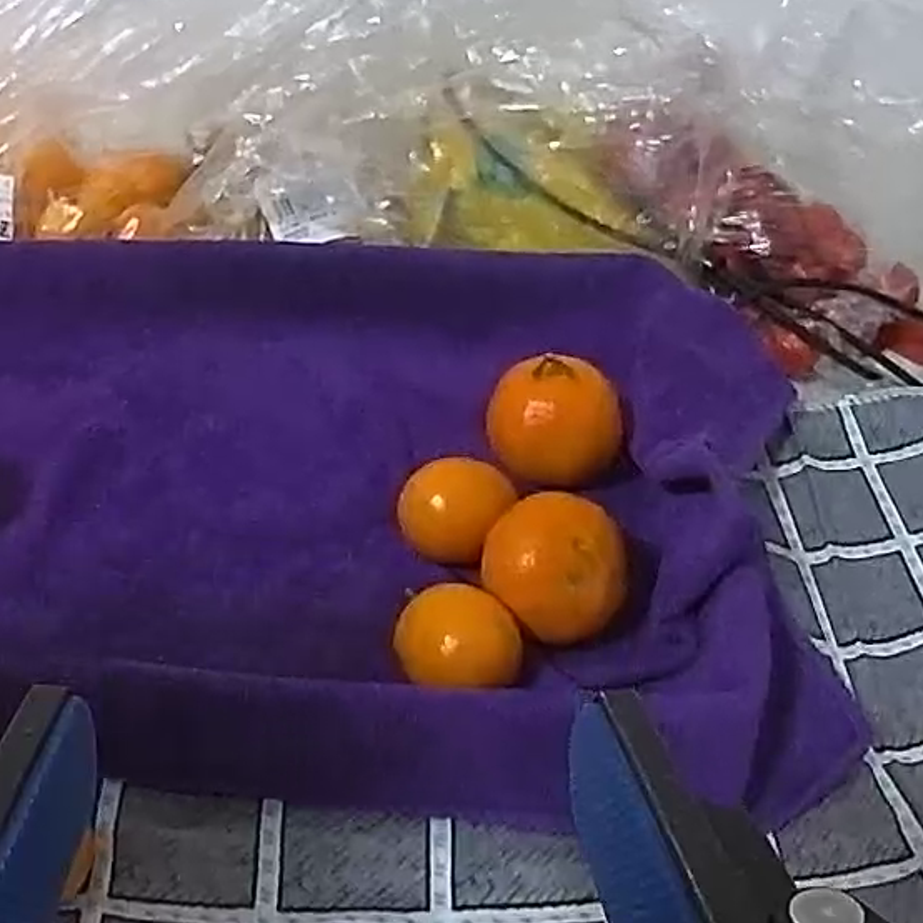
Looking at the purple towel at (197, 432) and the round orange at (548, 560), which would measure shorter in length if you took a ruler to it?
The round orange.
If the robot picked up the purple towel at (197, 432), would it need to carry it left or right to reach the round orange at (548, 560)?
Right.
